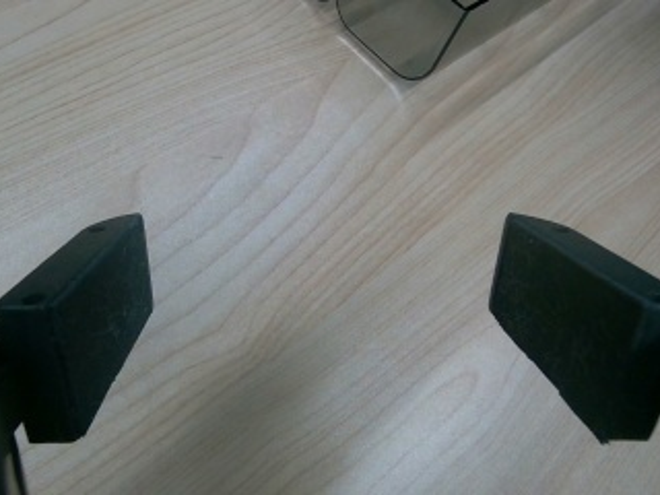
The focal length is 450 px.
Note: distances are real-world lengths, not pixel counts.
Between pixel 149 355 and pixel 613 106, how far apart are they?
250mm

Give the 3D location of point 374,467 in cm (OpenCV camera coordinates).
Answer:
(1.3, 6.7, 13.7)

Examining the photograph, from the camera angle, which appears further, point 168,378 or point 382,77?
point 382,77

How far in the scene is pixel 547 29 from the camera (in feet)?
0.84

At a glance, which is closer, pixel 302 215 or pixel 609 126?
pixel 302 215

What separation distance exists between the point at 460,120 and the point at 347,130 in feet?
0.18

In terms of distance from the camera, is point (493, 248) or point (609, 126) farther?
point (609, 126)

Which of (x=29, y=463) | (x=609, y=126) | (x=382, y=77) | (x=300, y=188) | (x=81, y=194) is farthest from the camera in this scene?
(x=609, y=126)

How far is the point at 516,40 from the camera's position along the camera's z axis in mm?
245

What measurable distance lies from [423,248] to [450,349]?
0.04 metres

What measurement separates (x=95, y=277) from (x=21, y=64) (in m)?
0.14

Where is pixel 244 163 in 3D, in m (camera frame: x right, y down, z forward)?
(-0.033, -0.032, 0.171)

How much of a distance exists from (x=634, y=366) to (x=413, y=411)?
0.09 meters

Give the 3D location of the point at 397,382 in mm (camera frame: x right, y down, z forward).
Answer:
(22, 45, 150)

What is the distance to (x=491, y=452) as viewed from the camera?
148 mm

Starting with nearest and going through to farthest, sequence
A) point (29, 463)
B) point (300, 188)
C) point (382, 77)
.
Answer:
point (29, 463) → point (300, 188) → point (382, 77)

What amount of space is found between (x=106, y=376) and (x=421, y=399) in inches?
4.08

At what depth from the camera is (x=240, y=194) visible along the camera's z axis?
0.17 meters

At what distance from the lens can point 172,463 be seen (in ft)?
0.40

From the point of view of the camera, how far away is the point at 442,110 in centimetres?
20.8

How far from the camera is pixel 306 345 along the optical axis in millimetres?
147

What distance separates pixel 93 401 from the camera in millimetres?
74

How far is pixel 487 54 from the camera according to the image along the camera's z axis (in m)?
0.23
